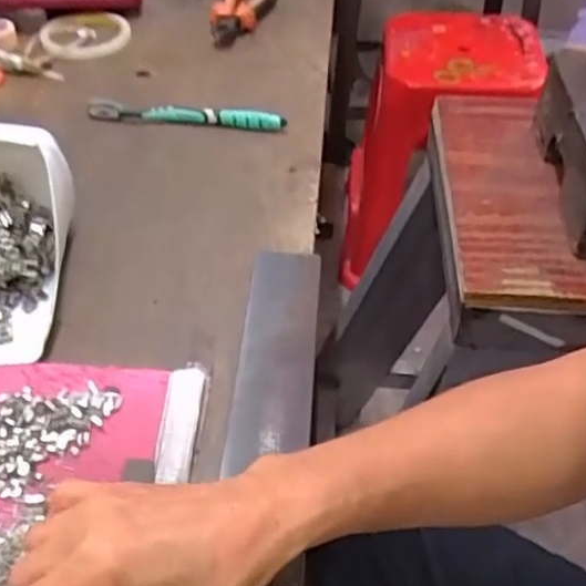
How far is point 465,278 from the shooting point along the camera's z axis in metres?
0.599

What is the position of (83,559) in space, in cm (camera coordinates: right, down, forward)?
(-8.6, 10.9, 30.8)

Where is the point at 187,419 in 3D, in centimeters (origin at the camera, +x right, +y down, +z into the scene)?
(-6.3, 7.5, 44.4)

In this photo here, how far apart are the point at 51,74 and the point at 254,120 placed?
237 millimetres

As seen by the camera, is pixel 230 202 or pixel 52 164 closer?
pixel 52 164

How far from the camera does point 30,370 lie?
0.468 meters

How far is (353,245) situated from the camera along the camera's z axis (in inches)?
60.41

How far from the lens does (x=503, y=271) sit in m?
0.608

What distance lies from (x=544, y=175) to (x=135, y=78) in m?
0.417

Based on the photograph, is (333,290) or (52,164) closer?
(52,164)

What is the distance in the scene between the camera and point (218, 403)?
46.7 cm

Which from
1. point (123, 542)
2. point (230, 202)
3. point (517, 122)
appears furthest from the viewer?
point (517, 122)

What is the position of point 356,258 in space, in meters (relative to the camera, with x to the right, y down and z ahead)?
(0.129, -0.071, 1.532)

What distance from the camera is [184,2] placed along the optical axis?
886 millimetres

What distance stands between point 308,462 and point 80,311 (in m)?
0.232

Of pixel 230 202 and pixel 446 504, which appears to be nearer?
pixel 446 504

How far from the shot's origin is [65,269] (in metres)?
0.544

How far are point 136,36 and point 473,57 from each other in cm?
72.1

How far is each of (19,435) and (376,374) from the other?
78.3 centimetres

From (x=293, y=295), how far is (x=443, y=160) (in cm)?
27.9

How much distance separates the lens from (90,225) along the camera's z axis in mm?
576

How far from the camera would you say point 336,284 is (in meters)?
1.526

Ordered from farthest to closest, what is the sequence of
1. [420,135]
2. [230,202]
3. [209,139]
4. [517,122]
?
[420,135] → [517,122] → [209,139] → [230,202]
